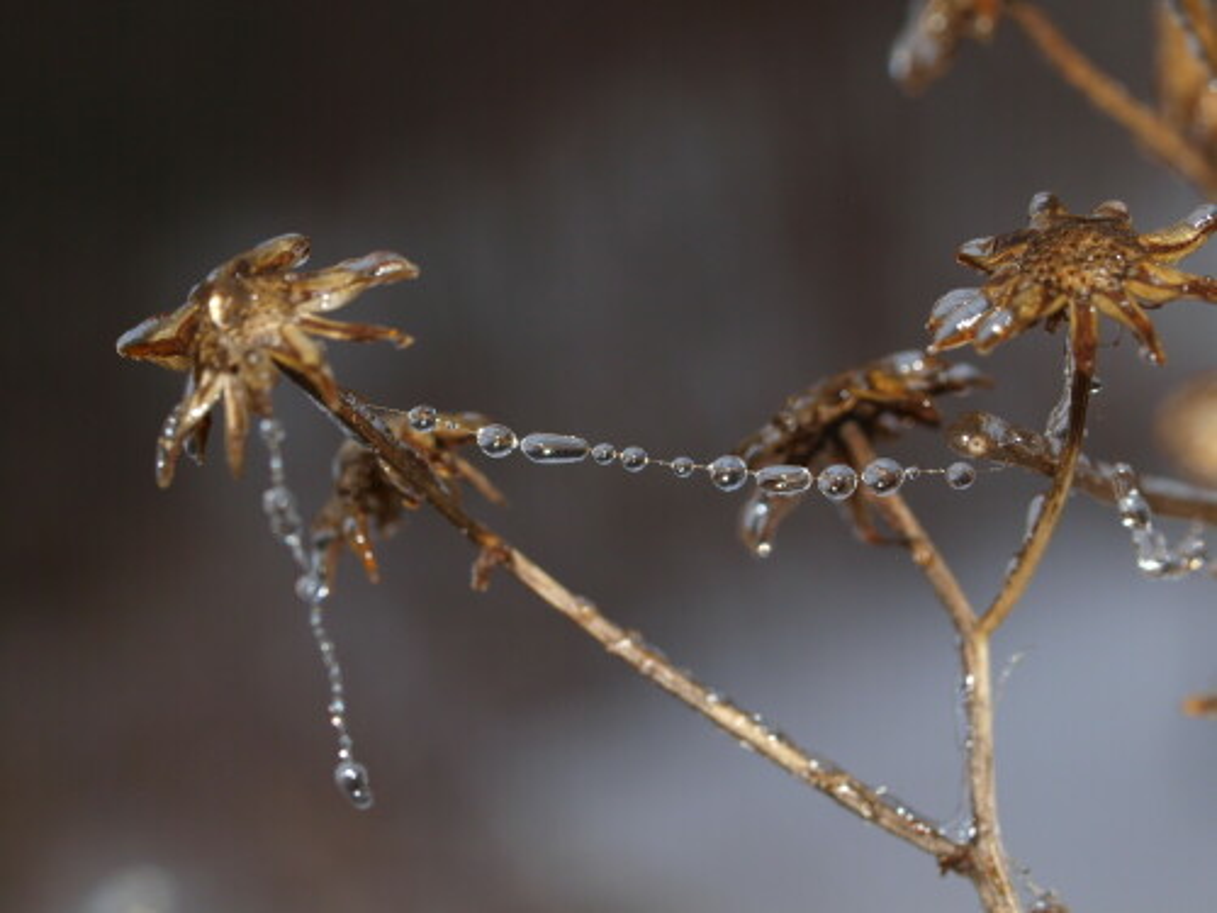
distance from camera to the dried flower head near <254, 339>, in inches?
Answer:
~4 inches
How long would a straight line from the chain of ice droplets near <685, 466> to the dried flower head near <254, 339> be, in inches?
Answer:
~1 inch
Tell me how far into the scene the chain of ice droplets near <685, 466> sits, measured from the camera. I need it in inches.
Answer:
~4 inches
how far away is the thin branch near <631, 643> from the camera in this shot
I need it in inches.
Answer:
~4 inches
